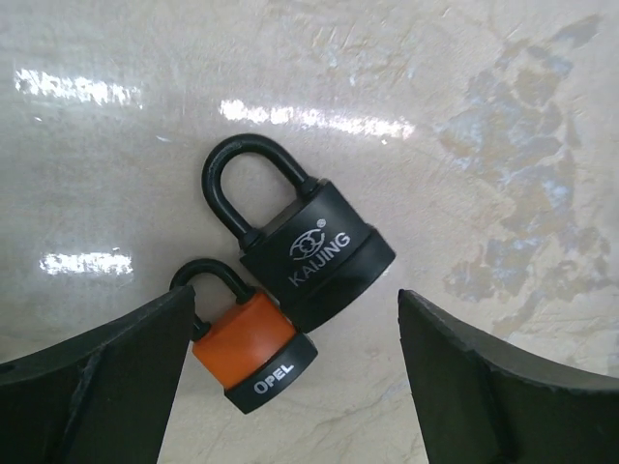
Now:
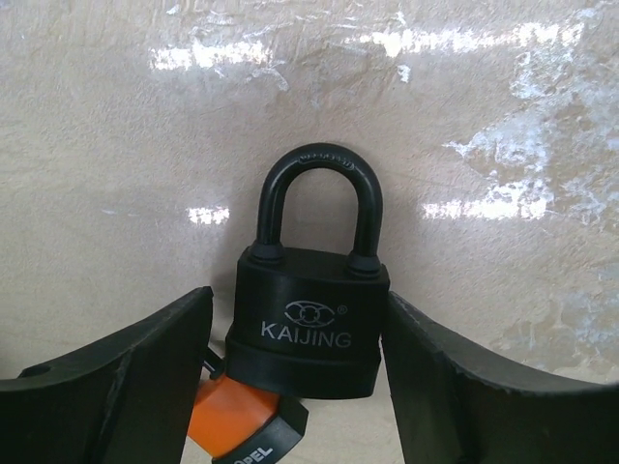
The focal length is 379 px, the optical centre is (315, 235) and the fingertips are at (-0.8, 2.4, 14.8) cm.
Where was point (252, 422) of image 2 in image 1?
[275, 343]
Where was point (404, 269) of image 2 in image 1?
[394, 214]
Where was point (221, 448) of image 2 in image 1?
[239, 375]
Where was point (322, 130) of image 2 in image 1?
[354, 100]
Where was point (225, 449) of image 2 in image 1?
[243, 375]
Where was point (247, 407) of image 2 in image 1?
[270, 328]
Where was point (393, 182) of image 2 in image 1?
[394, 146]
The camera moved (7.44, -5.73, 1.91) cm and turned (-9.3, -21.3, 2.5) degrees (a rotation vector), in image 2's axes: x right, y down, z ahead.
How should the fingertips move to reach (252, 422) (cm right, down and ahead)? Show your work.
In image 1: (275, 343)
Lens distortion: small
Corrected for the turn = (275, 343) rotated by (9.3, 21.3, -2.5) degrees = (421, 279)
Disparity in x = 421 - 252 = 169 px
Pixels from centre = 421 - 315 = 106 px
Depth = (focal length * move right - pixels from centre * move ahead) / disparity = (379 * 7.44 - 106 * 1.91) / 169 = (2819.76 - 202.46) / 169 = 2617.3 / 169 = 15.5 cm
Right of the camera: about -2.6 cm
Down from the camera: about 7.8 cm
From the fingertips = (right, down, depth) - fingertips = (-2.6, 7.8, 15.5) - (-0.8, 2.4, 14.8) = (-1.8, 5.4, 0.7) cm
Between the fingers? no
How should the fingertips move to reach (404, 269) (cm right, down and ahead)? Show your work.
In image 1: (394, 214)
Lens distortion: small
Corrected for the turn = (394, 214) rotated by (9.3, 21.3, -2.5) degrees = (564, 134)
Disparity in x = 564 - 404 = 160 px
Pixels from centre = 564 - 315 = 249 px
Depth = (focal length * move right - pixels from centre * move ahead) / disparity = (379 * 7.44 - 249 * 1.91) / 160 = (2819.76 - 475.59) / 160 = 2344.17 / 160 = 14.7 cm
Right of the camera = (x - centre x) * depth / focal length = (404 - 315) * 14.7 / 379 = 3.5 cm
Down from the camera = (y - centre y) * depth / focal length = (269 - 235) * 14.7 / 379 = 1.3 cm
From the fingertips = (right, down, depth) - fingertips = (3.5, 1.3, 14.7) - (-0.8, 2.4, 14.8) = (4.3, -1.1, -0.1) cm
Between the fingers? maybe
